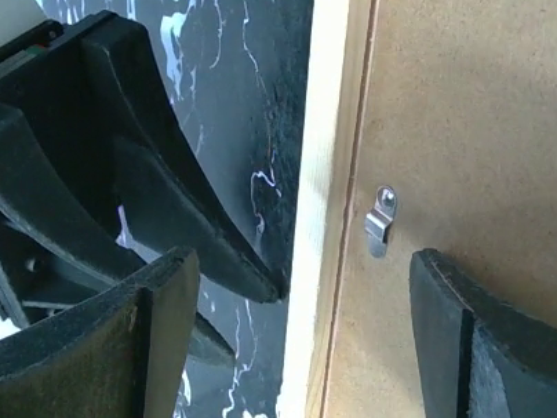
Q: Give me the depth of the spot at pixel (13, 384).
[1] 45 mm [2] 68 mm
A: [2] 68 mm
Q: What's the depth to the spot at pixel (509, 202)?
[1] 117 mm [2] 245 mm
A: [1] 117 mm
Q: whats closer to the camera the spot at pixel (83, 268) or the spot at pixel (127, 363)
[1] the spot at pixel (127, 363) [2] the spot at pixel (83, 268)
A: [1] the spot at pixel (127, 363)
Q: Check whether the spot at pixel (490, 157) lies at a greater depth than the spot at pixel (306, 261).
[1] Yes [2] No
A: [2] No
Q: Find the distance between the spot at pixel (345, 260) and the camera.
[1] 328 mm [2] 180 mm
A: [2] 180 mm
